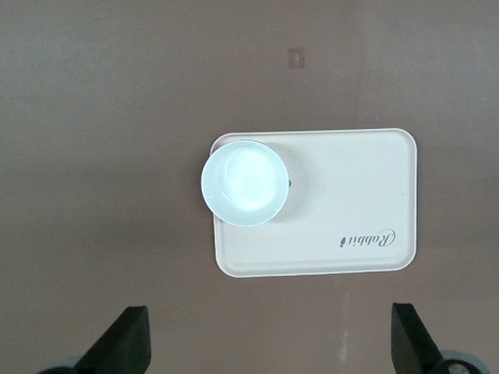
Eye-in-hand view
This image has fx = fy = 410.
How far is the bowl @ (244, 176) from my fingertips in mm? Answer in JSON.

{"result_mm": 435}

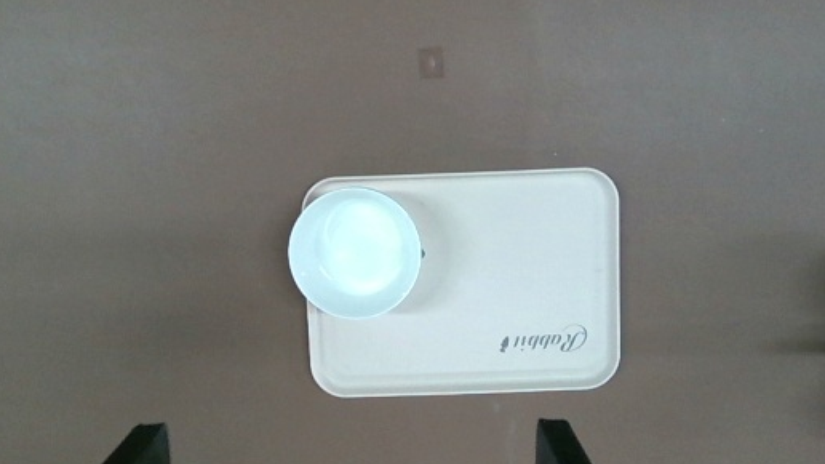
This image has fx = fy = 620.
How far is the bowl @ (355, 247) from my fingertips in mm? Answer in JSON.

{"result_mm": 429}

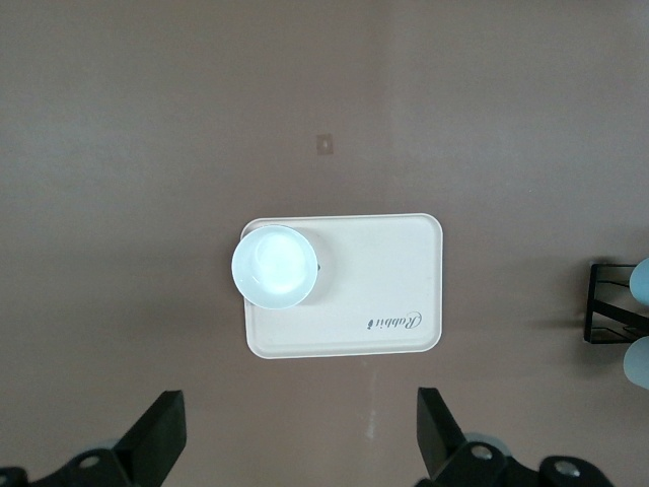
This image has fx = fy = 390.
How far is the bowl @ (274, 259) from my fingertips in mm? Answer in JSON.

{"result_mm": 426}

